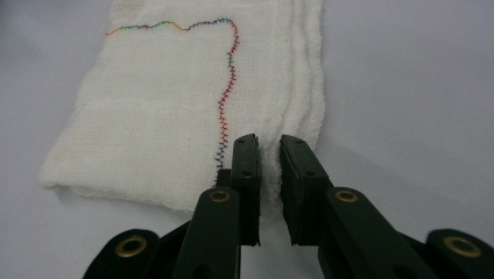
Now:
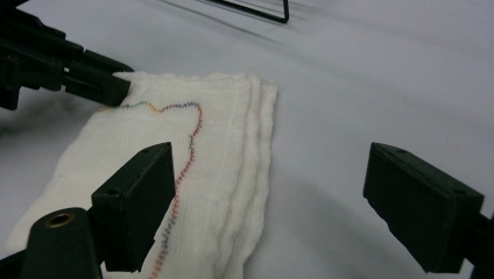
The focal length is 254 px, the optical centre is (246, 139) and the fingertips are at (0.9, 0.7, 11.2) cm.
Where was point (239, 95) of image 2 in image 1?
[278, 8]
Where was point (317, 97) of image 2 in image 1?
[370, 7]
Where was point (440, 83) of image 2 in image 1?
out of view
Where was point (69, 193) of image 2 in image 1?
[98, 121]
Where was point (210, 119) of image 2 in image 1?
[248, 35]
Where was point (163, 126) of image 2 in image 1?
[194, 44]
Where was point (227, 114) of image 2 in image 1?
[268, 28]
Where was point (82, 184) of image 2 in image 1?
[110, 110]
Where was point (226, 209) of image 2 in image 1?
[280, 125]
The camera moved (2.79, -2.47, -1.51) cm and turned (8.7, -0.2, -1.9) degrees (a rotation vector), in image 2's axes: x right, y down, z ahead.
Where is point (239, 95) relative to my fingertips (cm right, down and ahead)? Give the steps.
Same point in image 1: (278, 8)
Lens distortion: small
Without the rotation = (278, 8) rotated by (-8.7, 0.2, 1.9) degrees = (280, 55)
Disparity in x = 280 − 239 = 41 px
Pixels from centre = 280 − 246 = 34 px
Depth = (focal length × move right − pixels from centre × move ahead) ÷ disparity = (254 × 2.79 − 34 × (-1.51)) ÷ 41 = (708.66 − (-51.34)) ÷ 41 = 760 ÷ 41 = 18.5 cm
Right of the camera = (x − centre x) × depth ÷ focal length = (239 − 246) × 18.5 ÷ 254 = -0.5 cm
Down from the camera = (y − centre y) × depth ÷ focal length = (95 − 139) × 18.5 ÷ 254 = -3.2 cm
Offset = (right, down, depth) − fingertips = (-0.5, -3.2, 18.5) − (0.9, 0.7, 11.2) = (-1.4, -3.9, 7.3) cm
Between the fingers? no
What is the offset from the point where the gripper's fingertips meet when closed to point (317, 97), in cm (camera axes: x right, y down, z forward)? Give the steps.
Same point in image 1: (370, 7)
Lens distortion: small
Without the rotation = (370, 7) rotated by (-8.7, 0.2, 1.9) degrees = (367, 56)
Disparity in x = 367 − 317 = 50 px
Pixels from centre = 367 − 246 = 121 px
Depth = (focal length × move right − pixels from centre × move ahead) ÷ disparity = (254 × 2.79 − 121 × (-1.51)) ÷ 50 = (708.66 − (-182.71)) ÷ 50 = 891.37 ÷ 50 = 17.8 cm
Right of the camera = (x − centre x) × depth ÷ focal length = (317 − 246) × 17.8 ÷ 254 = 5.0 cm
Down from the camera = (y − centre y) × depth ÷ focal length = (97 − 139) × 17.8 ÷ 254 = -2.9 cm
Offset = (right, down, depth) − fingertips = (5.0, -2.9, 17.8) − (0.9, 0.7, 11.2) = (4.1, -3.6, 6.6) cm
Between the fingers? no
